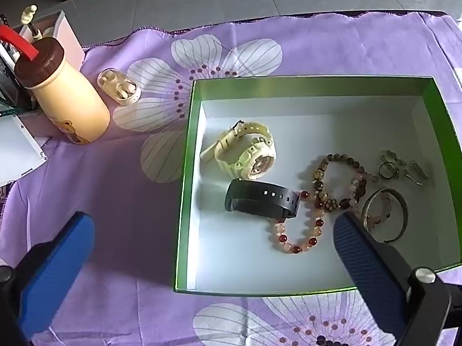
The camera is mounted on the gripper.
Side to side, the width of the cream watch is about 2.5 in.
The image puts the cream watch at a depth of 11.4 in.
